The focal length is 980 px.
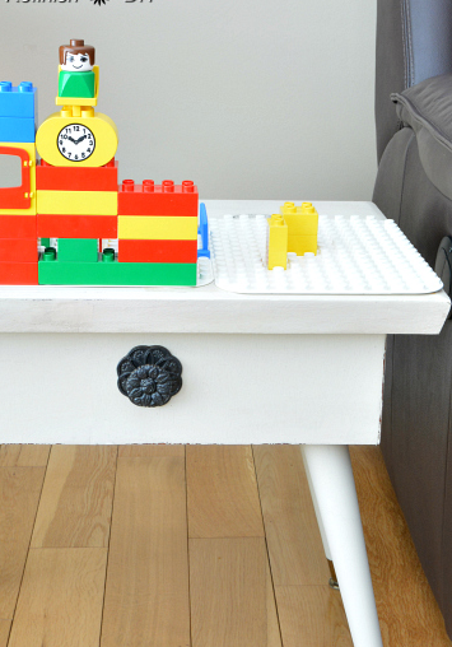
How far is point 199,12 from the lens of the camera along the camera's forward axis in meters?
1.52

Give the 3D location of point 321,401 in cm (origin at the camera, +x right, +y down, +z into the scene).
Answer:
(8, 6, 80)

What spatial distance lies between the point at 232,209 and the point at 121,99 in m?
0.56

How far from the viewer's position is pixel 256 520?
1291 mm

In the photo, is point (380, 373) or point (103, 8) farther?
point (103, 8)

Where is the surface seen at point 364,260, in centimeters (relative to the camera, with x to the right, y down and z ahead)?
(12, -5, 85)

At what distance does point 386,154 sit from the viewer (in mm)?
1340

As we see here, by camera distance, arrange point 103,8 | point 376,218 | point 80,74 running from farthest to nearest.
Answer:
1. point 103,8
2. point 376,218
3. point 80,74

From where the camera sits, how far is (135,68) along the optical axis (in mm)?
1531

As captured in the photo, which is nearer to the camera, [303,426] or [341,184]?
[303,426]

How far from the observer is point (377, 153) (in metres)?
1.50

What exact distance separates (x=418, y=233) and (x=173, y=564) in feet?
1.60

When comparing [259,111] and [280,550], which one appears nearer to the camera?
[280,550]

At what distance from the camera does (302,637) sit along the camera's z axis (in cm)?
105

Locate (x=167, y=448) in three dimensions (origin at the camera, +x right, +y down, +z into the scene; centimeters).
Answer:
(-9, 19, 150)

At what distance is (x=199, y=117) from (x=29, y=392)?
34.2 inches

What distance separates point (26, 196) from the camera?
750mm

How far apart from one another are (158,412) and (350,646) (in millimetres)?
414

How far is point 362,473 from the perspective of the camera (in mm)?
1414

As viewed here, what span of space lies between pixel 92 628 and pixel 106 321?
0.46 metres

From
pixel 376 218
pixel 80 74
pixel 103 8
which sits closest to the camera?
pixel 80 74

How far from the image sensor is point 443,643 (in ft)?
3.41

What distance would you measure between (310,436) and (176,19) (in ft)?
2.98
